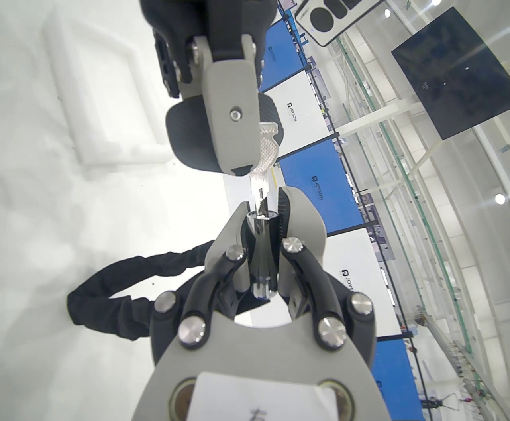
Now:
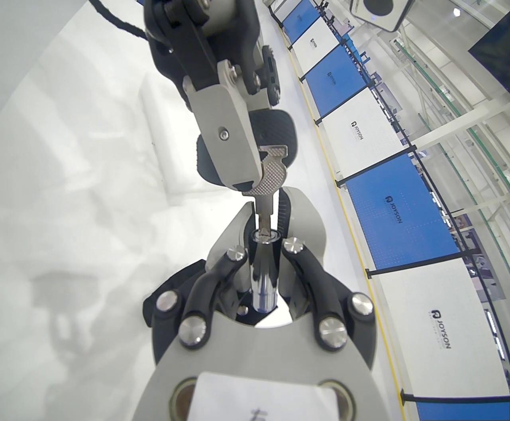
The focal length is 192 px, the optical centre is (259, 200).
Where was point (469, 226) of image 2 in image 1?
[371, 202]
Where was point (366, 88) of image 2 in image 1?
[303, 71]
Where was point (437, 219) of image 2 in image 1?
[349, 197]
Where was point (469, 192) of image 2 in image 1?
[374, 176]
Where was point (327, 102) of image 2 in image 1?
[267, 78]
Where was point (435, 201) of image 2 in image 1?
[349, 181]
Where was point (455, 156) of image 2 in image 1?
[366, 144]
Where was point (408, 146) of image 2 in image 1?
[333, 132]
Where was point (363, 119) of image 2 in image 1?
[298, 102]
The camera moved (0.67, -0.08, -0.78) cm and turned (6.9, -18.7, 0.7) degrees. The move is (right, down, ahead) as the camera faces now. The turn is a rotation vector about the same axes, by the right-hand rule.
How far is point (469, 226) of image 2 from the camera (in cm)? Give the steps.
Match in image 1: (371, 202)
Lens distortion: too large to triangulate
Estimated depth ~ 330.9 cm
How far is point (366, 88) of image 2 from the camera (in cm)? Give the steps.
Match in image 1: (303, 71)
Lens distortion: small
Corrected for the turn = (303, 71) rotated by (-6.9, 18.7, -0.7) degrees = (369, 87)
Parallax in x = 369 - 366 = 3 px, too small to triangulate
Estimated depth ~ 326.4 cm
